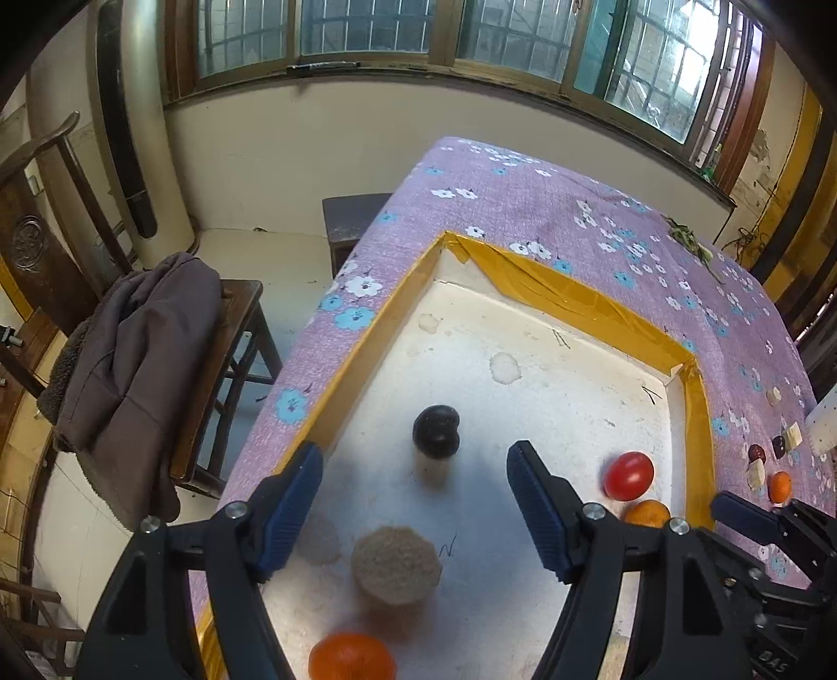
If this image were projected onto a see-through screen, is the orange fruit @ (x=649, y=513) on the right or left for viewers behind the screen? Left
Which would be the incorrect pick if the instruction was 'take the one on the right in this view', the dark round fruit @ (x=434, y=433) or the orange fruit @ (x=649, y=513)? The dark round fruit
